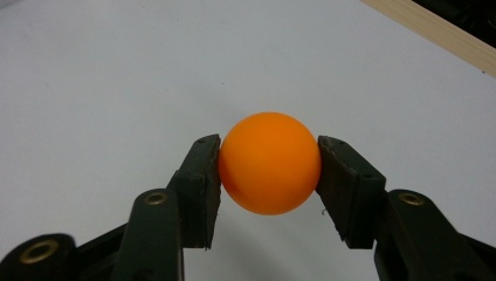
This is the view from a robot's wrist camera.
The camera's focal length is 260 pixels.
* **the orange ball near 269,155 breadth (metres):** 0.036
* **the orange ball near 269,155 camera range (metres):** 0.084
